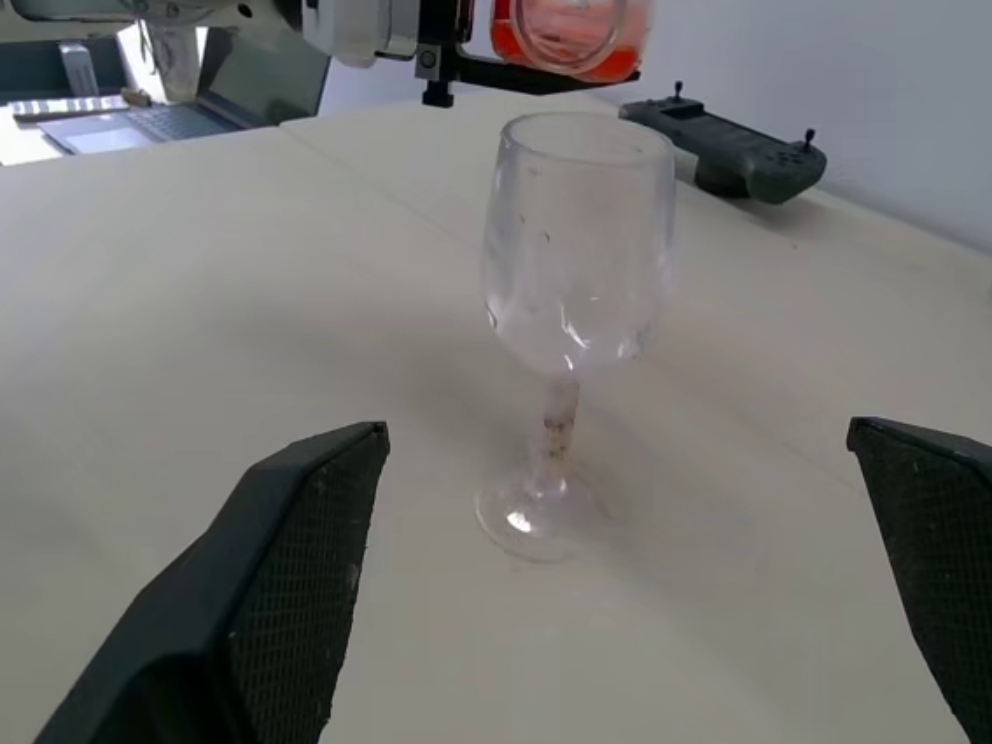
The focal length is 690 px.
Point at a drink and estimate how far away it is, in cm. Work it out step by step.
Location: (564, 34)
Edges: (490, 21), (649, 21)
Span in the image = 649 - 490 = 159 px
Actual span ≈ 5.6 cm
Depth = focal length * actual span / span in the image = 690 * 5.6 / 159 = 24.3 cm
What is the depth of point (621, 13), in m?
0.238
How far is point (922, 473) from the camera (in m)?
0.085
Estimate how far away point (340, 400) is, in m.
0.369
